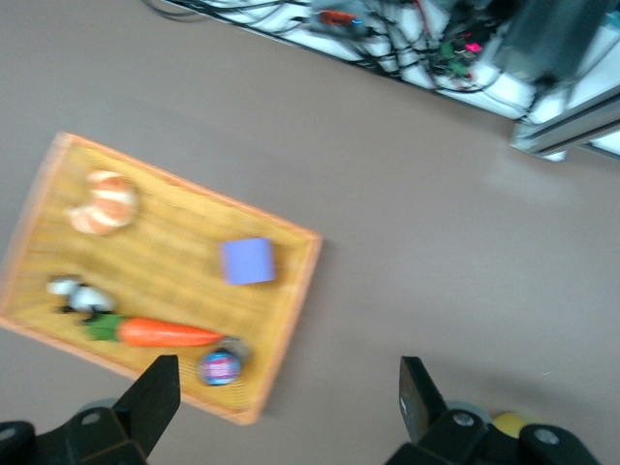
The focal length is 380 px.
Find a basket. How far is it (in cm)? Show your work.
Location: (158, 265)
Edge pixels: (118, 371), (194, 184)
Size in pixels = sqrt((194 - 118)**2 + (371 - 184)**2) = 202 px
True size ~ 28.0 cm
Depth = focal length * true size / size in pixels = 380 * 28.0 / 202 = 52.7 cm
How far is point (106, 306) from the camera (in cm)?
55.6
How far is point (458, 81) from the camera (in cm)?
58.4
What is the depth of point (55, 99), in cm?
58.7
